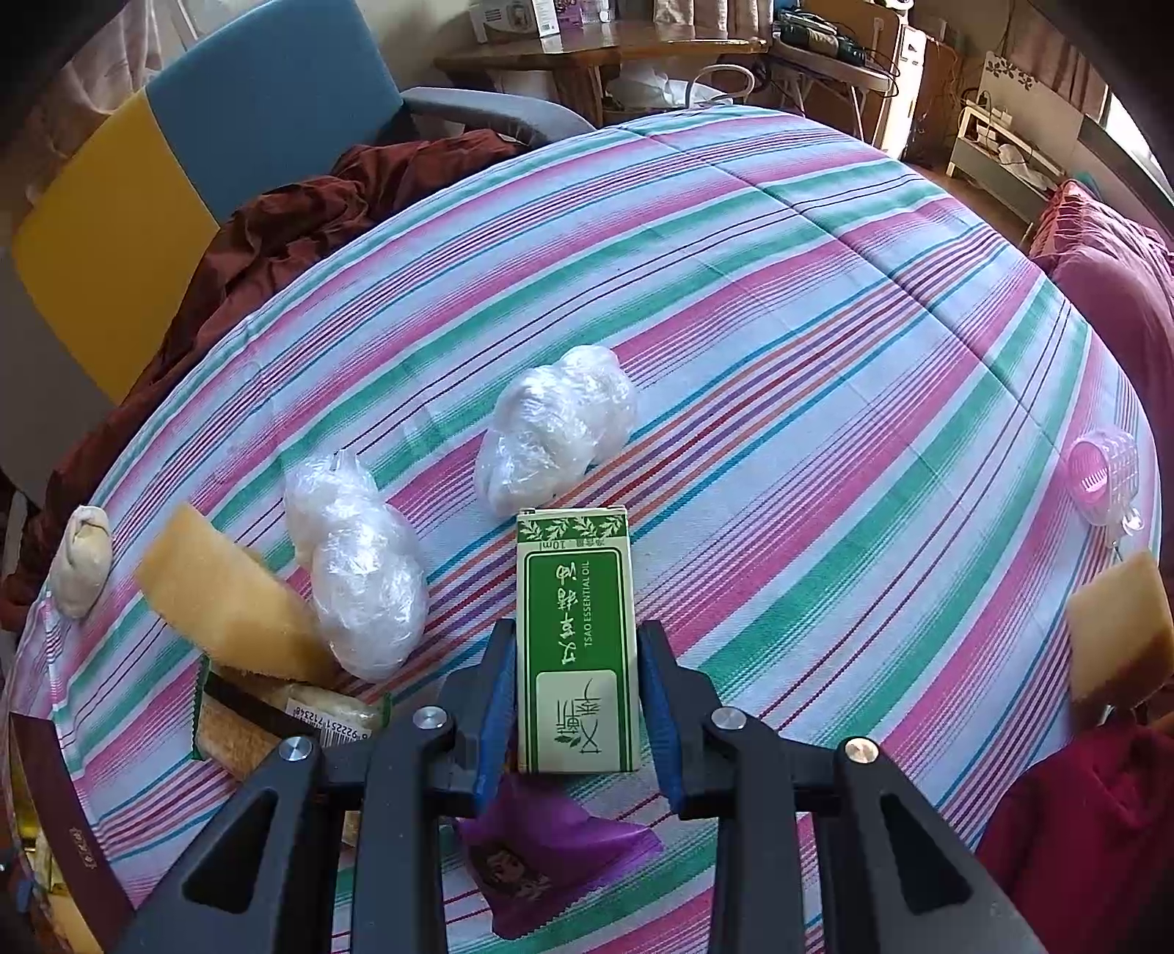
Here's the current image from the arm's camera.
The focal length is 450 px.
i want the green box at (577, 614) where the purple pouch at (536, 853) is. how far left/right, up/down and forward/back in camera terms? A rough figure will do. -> Left by 11 millimetres / down by 62 millimetres / back by 20 millimetres.
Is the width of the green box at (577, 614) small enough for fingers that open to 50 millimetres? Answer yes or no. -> Yes.
